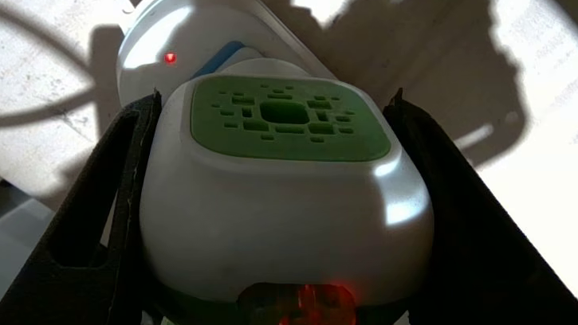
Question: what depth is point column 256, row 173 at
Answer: roughly 8.0 cm

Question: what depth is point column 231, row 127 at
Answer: roughly 8.8 cm

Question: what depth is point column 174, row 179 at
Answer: roughly 8.1 cm

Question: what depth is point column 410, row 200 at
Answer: roughly 8.6 cm

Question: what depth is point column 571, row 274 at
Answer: roughly 26.2 cm

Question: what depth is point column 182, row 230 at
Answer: roughly 7.8 cm

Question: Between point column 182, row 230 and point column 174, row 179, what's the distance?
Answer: roughly 0.8 cm

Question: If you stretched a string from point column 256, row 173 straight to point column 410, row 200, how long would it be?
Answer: roughly 2.6 cm

